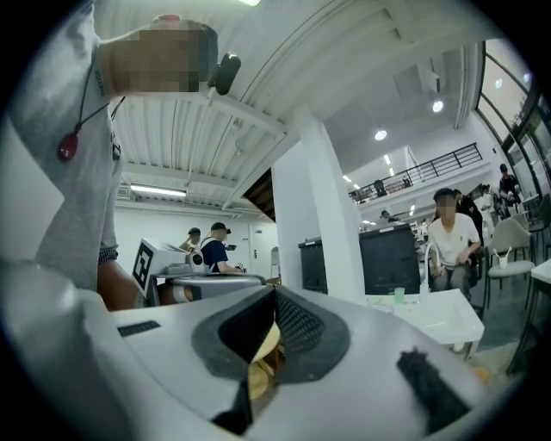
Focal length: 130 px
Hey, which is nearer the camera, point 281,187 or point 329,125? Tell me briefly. Point 281,187, it seems.
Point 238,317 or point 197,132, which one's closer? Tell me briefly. Point 238,317 is the nearer one.
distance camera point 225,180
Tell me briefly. I'd say 8.6 ft.
